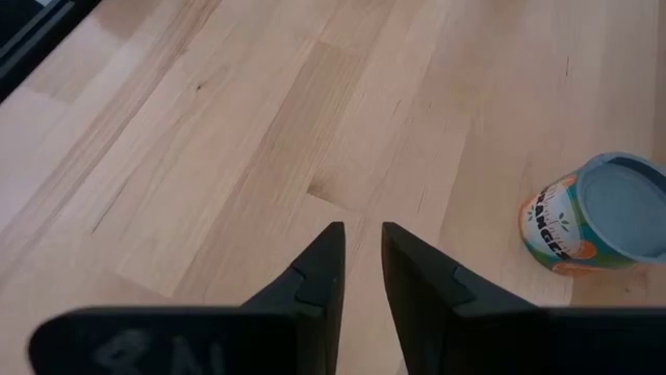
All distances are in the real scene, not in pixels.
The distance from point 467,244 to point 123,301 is 221 millimeters.
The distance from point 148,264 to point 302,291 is 185 millimeters.
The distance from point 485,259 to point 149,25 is 319 millimeters.
